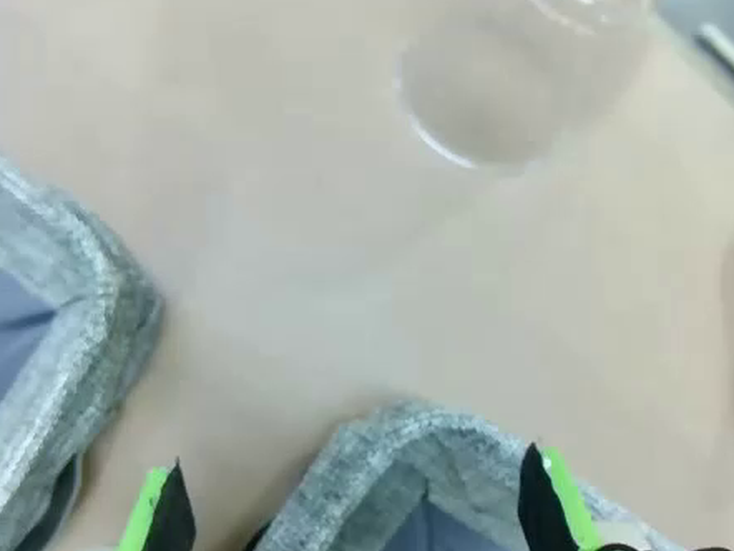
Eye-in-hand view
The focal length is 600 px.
From where the camera is, is pixel (631,465) the more distant one compared to pixel (694,110)? Reply YES or NO.
Answer: NO
Determine whether pixel (25,420) or pixel (427,302) is closer to the camera. Reply in plain English.
Answer: It looks like pixel (25,420) is nearer.
Tell me how far it is between pixel (694,110) and pixel (489,546). Reply in plain English.
Answer: They're about 10.6 inches apart.
